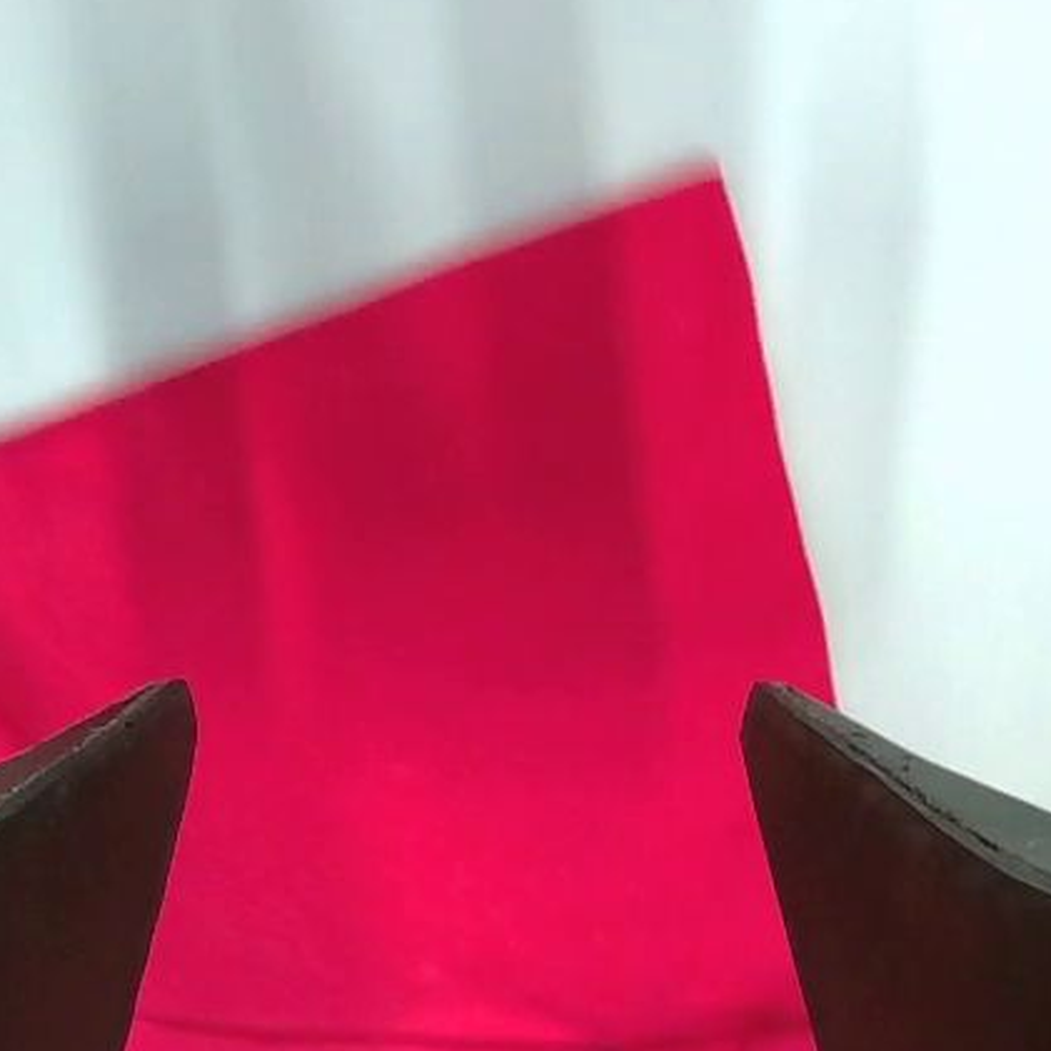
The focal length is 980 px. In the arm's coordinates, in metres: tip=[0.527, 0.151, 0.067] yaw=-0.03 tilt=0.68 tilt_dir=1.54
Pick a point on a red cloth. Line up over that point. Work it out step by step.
Red cloth: pixel (455, 542)
Spot straight below the gripper: (470, 627)
Offset right in the image: about -0.003 m
Offset up in the image: about 0.017 m
Image right, in the arm's axes = (cos(yaw), sin(yaw)) = (cos(-0.03), sin(-0.03)) = (1.000, -0.030)
Image up, in the arm's axes = (-sin(yaw), cos(yaw)) = (0.030, 1.000)
Move = offset right * image right + offset up * image up = -0.003 * (1.000, -0.030) + 0.017 * (0.030, 1.000) = (-0.002, 0.017) m
Target = tip + move = (0.527, 0.151) + (-0.002, 0.017) = (0.525, 0.168) m
Distance to move = sqrt((-0.002)^2 + 0.017^2) = 0.017 m
Lined up to begin with (within 0.02 m)? 0.017 < 0.02, so yes
